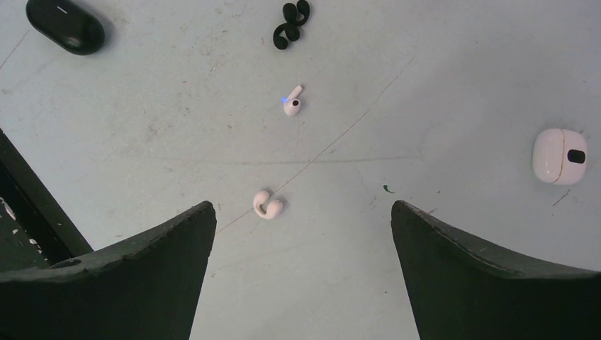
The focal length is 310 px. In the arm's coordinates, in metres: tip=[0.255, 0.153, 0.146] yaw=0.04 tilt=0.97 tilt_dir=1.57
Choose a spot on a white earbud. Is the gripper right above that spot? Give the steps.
White earbud: pixel (266, 204)
Spot straight below the gripper: (294, 201)
Error right in the picture ~ -0.026 m
Error up in the picture ~ -0.003 m
Picture right, in the arm's axes = (cos(yaw), sin(yaw)) = (cos(0.04), sin(0.04)) = (0.999, 0.040)
Picture up, in the arm's axes = (-sin(yaw), cos(yaw)) = (-0.040, 0.999)
Move = error right * picture right + error up * picture up = -0.026 * (0.999, 0.040) + (-0.003) * (-0.040, 0.999) = (-0.026, -0.004) m
Target = tip + move = (0.255, 0.153) + (-0.026, -0.004) = (0.229, 0.149) m
Distance to move = sqrt((-0.026)**2 + (-0.004)**2) = 0.026 m
Lined up (within 0.02 m)? 0.026 >= 0.02, so no
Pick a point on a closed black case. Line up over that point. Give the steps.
Closed black case: pixel (66, 24)
Spot straight below the gripper: (294, 201)
Error right in the picture ~ -0.198 m
Error up in the picture ~ 0.155 m
Picture right, in the arm's axes = (cos(yaw), sin(yaw)) = (cos(0.04), sin(0.04)) = (0.999, 0.040)
Picture up, in the arm's axes = (-sin(yaw), cos(yaw)) = (-0.040, 0.999)
Move = error right * picture right + error up * picture up = -0.198 * (0.999, 0.040) + 0.155 * (-0.040, 0.999) = (-0.204, 0.147) m
Target = tip + move = (0.255, 0.153) + (-0.204, 0.147) = (0.051, 0.300) m
Distance to move = sqrt((-0.204)**2 + 0.147**2) = 0.251 m
Already lined up (within 0.02 m)? 0.251 >= 0.02, so no
